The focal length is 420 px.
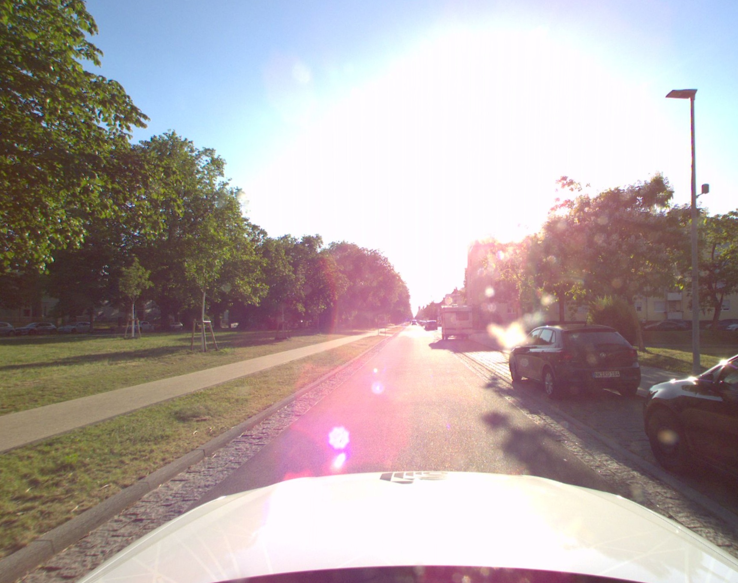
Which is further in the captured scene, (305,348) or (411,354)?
(305,348)

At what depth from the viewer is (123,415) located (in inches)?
256

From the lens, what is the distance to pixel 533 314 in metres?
64.0

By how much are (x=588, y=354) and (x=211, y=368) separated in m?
10.9

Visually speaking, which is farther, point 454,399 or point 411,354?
point 411,354

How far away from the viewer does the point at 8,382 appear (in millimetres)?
9257

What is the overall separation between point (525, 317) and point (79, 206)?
64.2 m

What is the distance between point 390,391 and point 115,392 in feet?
17.9

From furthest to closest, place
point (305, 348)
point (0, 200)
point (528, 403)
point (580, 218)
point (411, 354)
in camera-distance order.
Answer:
point (305, 348) > point (411, 354) > point (580, 218) > point (0, 200) > point (528, 403)

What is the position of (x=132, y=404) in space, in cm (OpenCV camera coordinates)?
(-391, 189, 730)

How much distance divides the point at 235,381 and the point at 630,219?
12.4 m

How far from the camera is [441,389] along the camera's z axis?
356 inches

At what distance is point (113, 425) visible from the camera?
5955mm

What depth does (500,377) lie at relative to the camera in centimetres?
1119

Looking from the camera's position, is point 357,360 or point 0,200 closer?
point 0,200

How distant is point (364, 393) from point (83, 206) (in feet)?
20.4

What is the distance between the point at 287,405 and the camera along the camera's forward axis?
8.01m

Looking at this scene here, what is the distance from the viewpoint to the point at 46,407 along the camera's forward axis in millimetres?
7203

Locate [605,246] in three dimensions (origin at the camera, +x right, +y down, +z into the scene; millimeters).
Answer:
(7253, -1366, 12126)

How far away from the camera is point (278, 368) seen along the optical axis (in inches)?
521

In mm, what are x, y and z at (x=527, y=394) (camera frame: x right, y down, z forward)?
(3321, 2134, 8287)

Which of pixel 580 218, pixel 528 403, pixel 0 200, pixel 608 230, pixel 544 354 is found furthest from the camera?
pixel 580 218

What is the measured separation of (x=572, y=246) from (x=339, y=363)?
9.02 m
